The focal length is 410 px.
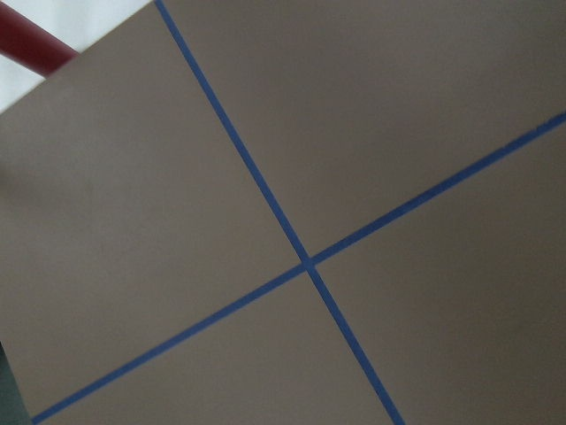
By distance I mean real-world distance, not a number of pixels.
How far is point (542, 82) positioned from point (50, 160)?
1.895 feet

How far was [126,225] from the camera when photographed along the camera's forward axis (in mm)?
499

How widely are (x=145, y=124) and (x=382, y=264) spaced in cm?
32.7

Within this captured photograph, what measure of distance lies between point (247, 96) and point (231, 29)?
8.8 cm

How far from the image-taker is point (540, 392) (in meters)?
0.382

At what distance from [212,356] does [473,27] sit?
450 millimetres

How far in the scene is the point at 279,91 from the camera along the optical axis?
1.546 ft

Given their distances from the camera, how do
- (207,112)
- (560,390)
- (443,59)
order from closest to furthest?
(560,390), (443,59), (207,112)

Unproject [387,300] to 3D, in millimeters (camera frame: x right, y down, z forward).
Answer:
(107, 88, 422)

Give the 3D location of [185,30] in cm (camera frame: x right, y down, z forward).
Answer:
(-12.1, -22.8, 50.8)

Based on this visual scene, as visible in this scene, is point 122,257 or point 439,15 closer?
point 439,15

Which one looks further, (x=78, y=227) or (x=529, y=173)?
(x=78, y=227)

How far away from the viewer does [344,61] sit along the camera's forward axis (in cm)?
45.8

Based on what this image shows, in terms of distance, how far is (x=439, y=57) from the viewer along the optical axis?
0.435 metres

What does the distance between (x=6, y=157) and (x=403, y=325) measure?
545mm

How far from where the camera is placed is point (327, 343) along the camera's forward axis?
1.414 feet

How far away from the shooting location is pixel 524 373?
0.387 metres

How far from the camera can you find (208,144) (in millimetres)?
485

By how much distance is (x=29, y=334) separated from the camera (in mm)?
513

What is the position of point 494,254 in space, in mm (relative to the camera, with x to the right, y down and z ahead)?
(207, 39, 403)

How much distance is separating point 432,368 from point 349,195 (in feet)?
0.630

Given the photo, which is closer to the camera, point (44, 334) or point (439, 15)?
point (439, 15)

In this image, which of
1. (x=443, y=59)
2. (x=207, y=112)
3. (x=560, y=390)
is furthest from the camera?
(x=207, y=112)
